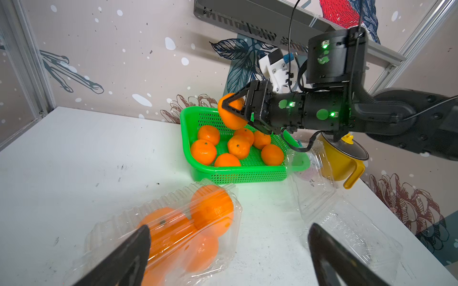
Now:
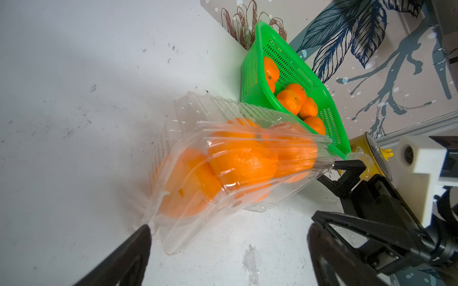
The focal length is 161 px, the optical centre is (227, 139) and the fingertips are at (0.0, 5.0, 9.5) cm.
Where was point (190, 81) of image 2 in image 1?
[142, 184]
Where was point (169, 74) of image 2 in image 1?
[121, 190]
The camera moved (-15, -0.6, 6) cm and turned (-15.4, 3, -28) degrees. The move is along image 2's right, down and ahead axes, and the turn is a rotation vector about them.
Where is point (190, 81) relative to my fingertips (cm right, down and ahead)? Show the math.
In image 1: (142, 184)
Lens distortion: small
With the camera's turn undone = (142, 184) rotated by (15.4, -3, 28) degrees = (130, 94)
Parallax in x = 130 - 190 = -60 px
Pixels from centre = 130 - 227 = -97 px
Depth = (focal length * move right - pixels from centre * move ahead) / parallax = (161 * (-15) - (-97) * 6) / (-60) = (-2415 - (-582)) / (-60) = -1833 / (-60) = 30.6 cm
Right of the camera ≈ -7.1 cm
Down from the camera ≈ -10.5 cm
From the fingertips = (right, down, depth) - fingertips = (-7.1, -10.5, 30.6) - (0.0, 5.0, 9.5) = (-7.1, -15.5, 21.1) cm
Is that point where the fingertips would close? no
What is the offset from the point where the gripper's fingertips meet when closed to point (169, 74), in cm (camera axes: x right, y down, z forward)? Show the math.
In image 1: (121, 190)
Lens distortion: small
With the camera's turn undone = (121, 190) rotated by (15.4, -3, 28) degrees = (108, 89)
Parallax in x = 108 - 169 = -61 px
Pixels from centre = 108 - 227 = -119 px
Depth = (focal length * move right - pixels from centre * move ahead) / parallax = (161 * (-15) - (-119) * 6) / (-61) = (-2415 - (-714)) / (-61) = -1701 / (-61) = 27.9 cm
Right of the camera ≈ -10.2 cm
Down from the camera ≈ -10.7 cm
From the fingertips = (right, down, depth) - fingertips = (-10.2, -10.7, 27.9) - (0.0, 5.0, 9.5) = (-10.2, -15.7, 18.4) cm
Is that point where the fingertips would close? no
